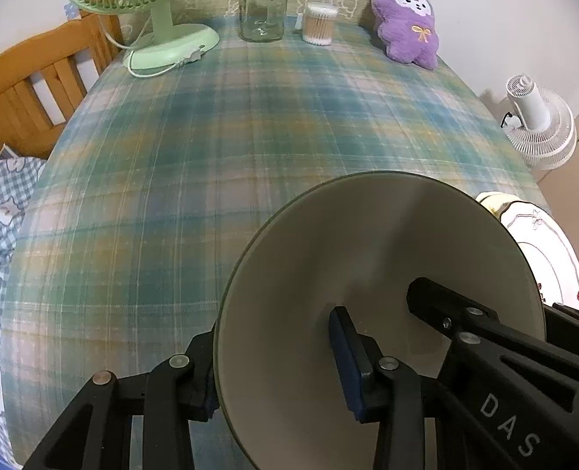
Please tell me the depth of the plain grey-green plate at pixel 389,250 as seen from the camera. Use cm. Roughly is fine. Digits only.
12
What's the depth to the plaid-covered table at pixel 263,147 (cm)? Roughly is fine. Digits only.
24
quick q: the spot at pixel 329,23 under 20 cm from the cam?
no
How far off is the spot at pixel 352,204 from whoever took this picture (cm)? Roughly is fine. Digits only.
10
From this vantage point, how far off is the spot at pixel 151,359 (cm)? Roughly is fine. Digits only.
15
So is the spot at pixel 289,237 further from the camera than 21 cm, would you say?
no
